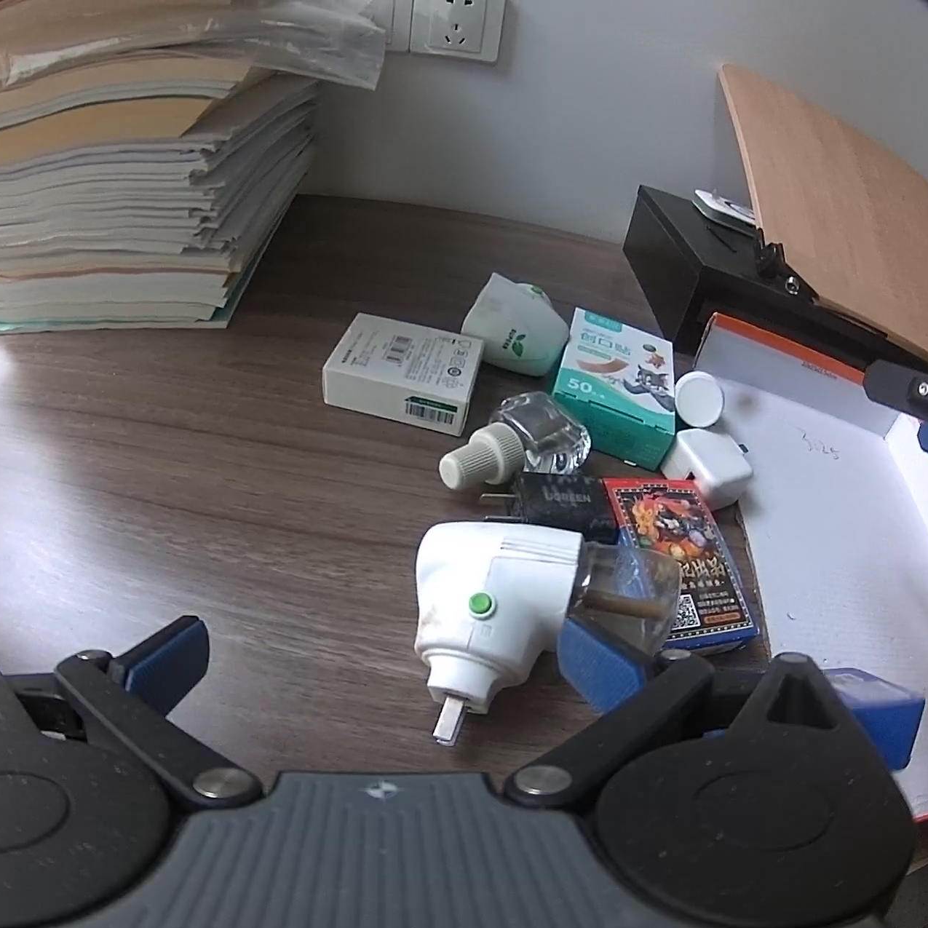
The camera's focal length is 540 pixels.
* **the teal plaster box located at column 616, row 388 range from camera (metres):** 0.269
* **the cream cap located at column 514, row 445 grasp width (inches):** 0.9
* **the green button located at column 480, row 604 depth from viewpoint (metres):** 0.168
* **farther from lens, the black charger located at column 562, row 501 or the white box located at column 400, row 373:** white box
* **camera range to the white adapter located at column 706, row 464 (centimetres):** 24.4
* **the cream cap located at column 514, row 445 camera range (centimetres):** 24.1
